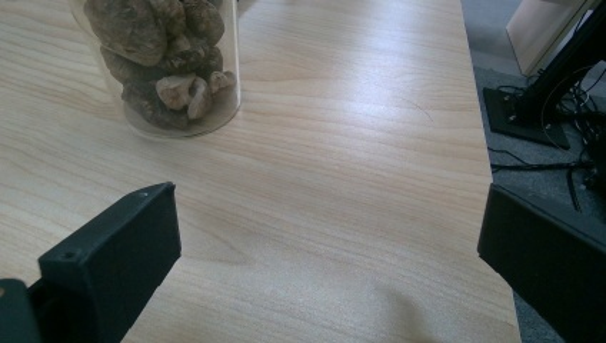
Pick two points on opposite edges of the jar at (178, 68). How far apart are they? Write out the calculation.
Real size ~ 5.8 cm
Edges: (102, 68), (237, 68)
Apparent size = 237 - 102 = 135 px
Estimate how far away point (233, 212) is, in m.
0.13
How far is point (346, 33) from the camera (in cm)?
24.2
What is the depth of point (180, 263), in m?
0.11
